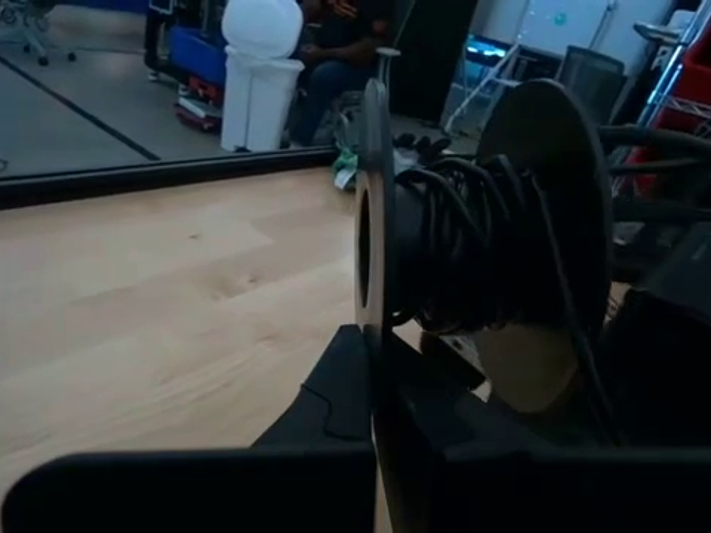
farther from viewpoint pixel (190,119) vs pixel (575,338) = Pixel (190,119).
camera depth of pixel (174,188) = 43.9cm.
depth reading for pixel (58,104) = 295.8cm.
